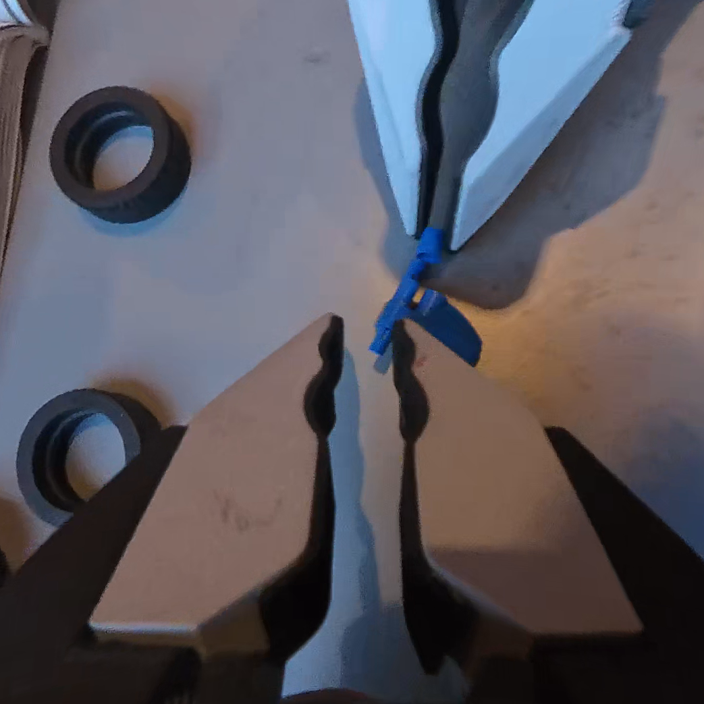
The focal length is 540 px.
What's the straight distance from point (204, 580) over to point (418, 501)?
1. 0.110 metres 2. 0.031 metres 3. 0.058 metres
2
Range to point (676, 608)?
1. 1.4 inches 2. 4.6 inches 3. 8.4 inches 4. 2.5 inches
4
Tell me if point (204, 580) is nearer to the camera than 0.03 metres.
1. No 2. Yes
1
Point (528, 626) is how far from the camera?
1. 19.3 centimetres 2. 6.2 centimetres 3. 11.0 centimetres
2
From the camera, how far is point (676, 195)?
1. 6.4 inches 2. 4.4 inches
1
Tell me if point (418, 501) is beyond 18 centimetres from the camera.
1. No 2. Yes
1
